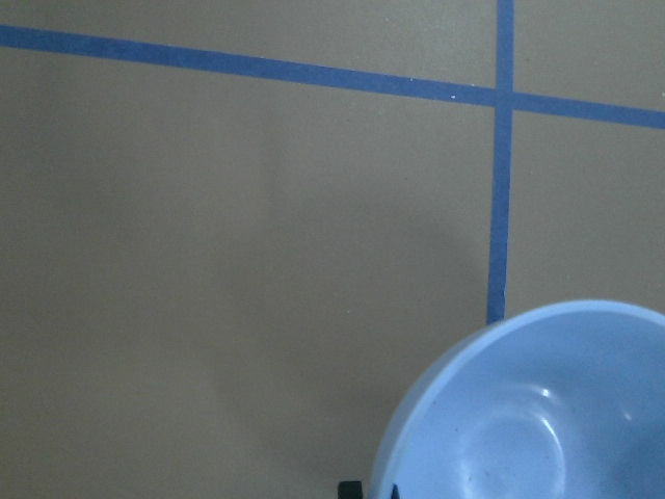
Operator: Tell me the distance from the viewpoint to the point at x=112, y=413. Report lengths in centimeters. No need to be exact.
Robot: about 22 cm
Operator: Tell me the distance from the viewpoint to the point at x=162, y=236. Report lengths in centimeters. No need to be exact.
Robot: about 23 cm
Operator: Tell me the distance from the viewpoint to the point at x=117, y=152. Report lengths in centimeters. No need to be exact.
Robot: about 22 cm
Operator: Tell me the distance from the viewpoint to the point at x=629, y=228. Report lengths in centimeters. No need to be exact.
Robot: about 26 cm
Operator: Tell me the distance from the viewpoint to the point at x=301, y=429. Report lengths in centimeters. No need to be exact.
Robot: about 23 cm
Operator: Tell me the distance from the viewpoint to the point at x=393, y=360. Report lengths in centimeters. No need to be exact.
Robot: about 24 cm
